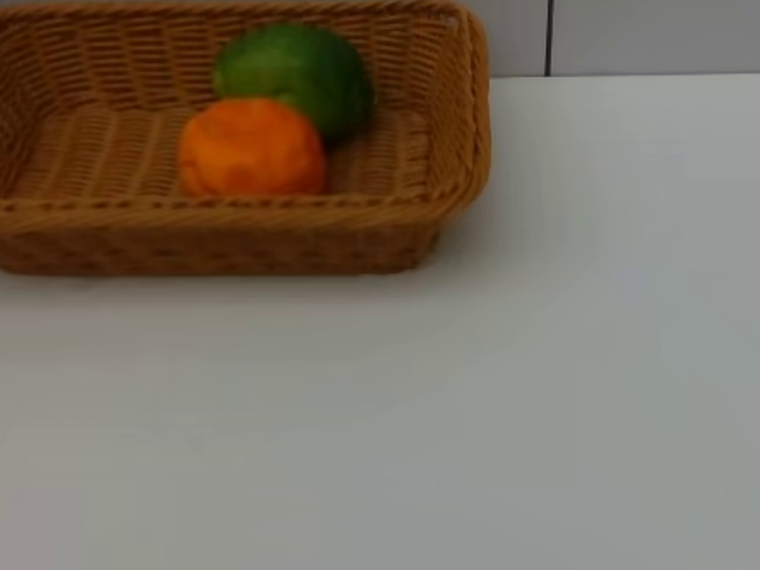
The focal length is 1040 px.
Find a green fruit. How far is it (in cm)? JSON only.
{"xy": [303, 67], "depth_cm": 58.3}
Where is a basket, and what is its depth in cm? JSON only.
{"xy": [52, 115], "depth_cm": 65.7}
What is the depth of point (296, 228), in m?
0.501
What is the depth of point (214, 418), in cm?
49.3
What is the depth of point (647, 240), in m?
0.584
